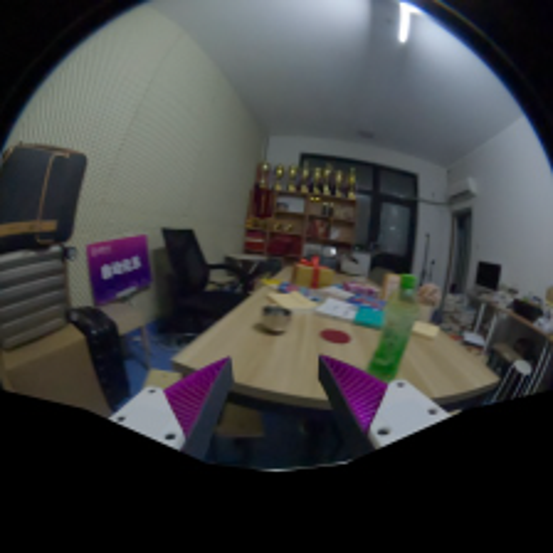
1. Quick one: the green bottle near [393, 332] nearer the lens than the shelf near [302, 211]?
yes
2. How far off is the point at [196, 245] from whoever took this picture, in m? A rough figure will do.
1.81
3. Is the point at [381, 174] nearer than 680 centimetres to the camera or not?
yes
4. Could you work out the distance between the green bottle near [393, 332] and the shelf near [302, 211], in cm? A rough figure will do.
326
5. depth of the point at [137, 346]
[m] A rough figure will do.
1.33
